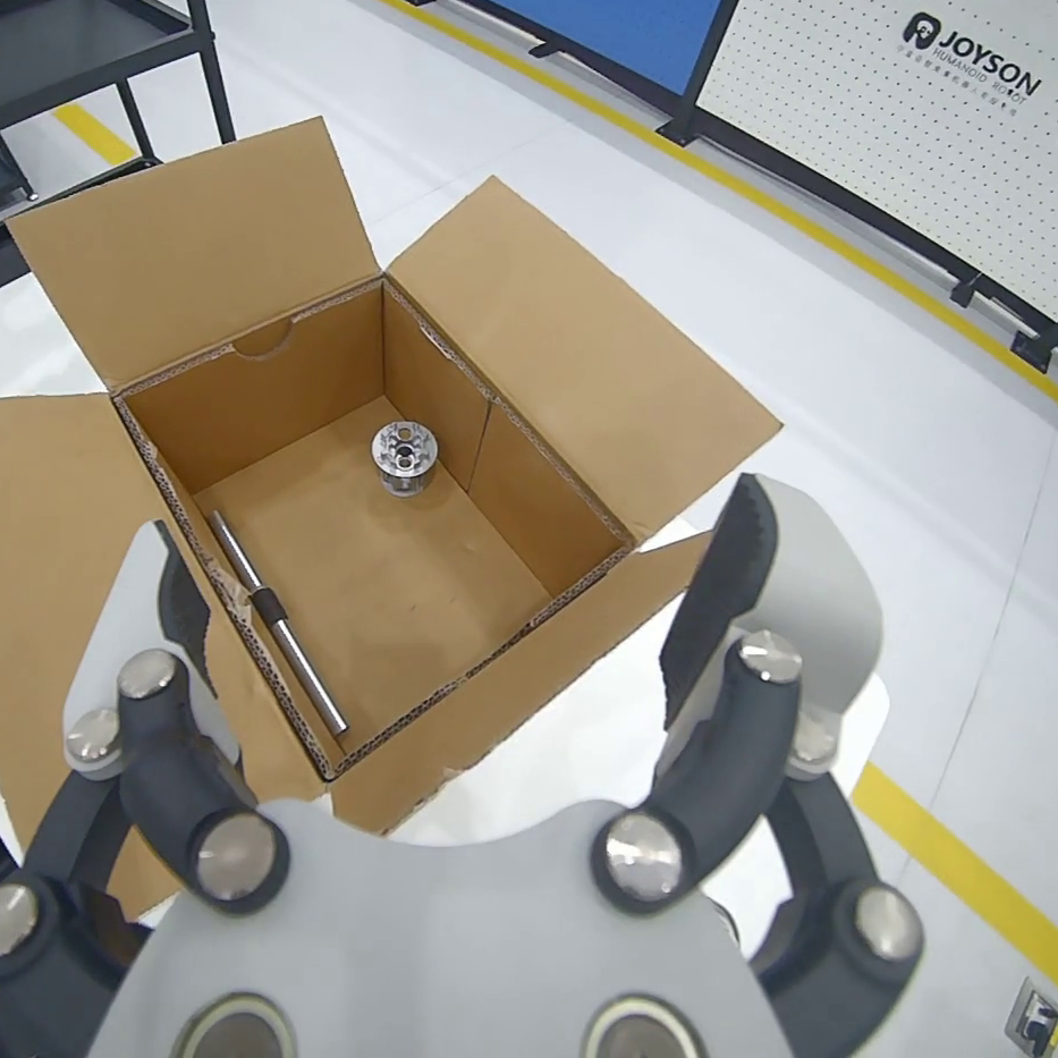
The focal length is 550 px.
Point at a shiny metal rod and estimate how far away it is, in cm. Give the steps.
Pixel: (269, 607)
Edges: (212, 512), (343, 732)
Span in pixels = √((343 - 212)² + (732 - 512)²) = 256 px
Actual span ≈ 22.1 cm
Depth = focal length × actual span / span in pixels = 550 × 22.1 / 256 = 47.5 cm
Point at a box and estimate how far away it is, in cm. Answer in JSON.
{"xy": [234, 311], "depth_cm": 41.1}
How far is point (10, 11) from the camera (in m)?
0.796
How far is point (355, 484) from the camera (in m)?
0.526
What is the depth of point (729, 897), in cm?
39.8
